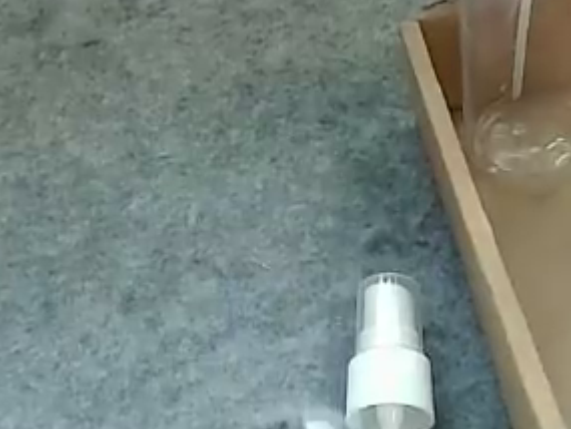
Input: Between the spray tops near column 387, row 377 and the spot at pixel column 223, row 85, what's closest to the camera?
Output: spray tops near column 387, row 377
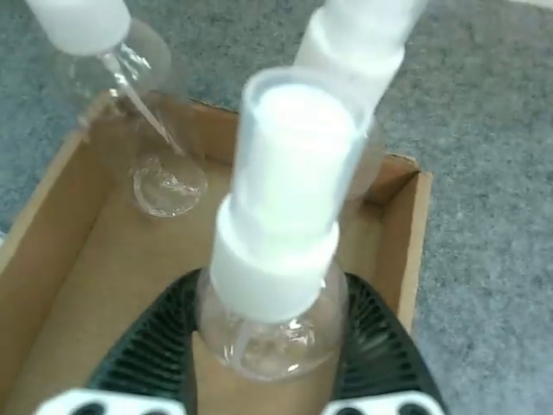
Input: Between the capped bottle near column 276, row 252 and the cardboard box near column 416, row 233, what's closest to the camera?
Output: capped bottle
